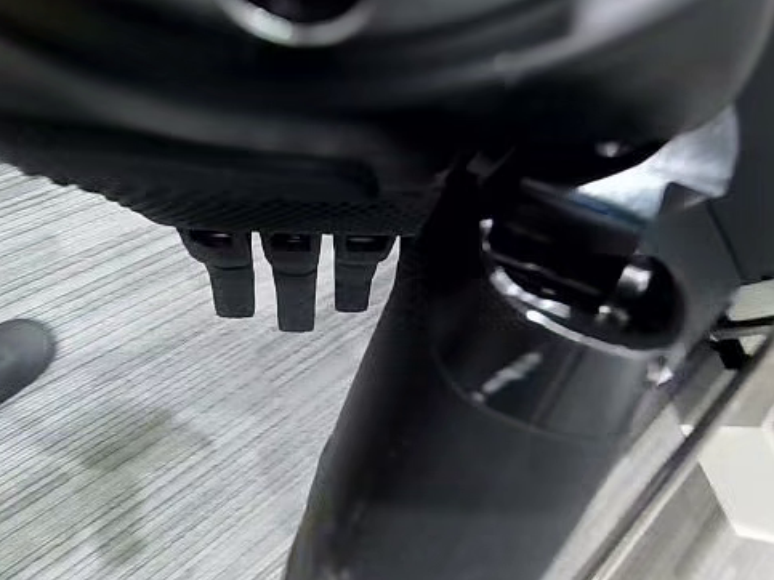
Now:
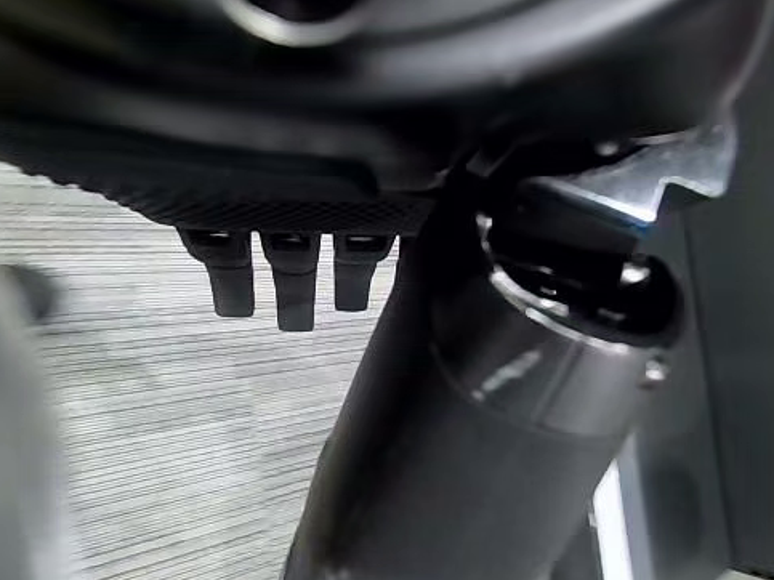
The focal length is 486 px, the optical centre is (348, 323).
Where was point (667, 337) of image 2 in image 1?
on the gripper
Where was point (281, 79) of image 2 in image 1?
on the gripper
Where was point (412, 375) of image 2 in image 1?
on the gripper
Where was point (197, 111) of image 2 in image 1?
on the gripper
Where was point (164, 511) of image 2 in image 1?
[212, 427]
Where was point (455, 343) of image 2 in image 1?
on the gripper
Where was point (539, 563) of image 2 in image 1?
on the gripper
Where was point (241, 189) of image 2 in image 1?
on the gripper
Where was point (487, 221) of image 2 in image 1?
on the gripper
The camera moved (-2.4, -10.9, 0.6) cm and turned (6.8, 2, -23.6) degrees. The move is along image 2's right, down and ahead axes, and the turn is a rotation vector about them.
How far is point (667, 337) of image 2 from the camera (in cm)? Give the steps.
In image 1: it moves with the camera, so can't triangulate
Depth by eye ~ 6.7 cm
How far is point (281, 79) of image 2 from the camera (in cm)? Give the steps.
In image 1: it moves with the camera, so can't triangulate
Depth by eye ~ 5.1 cm
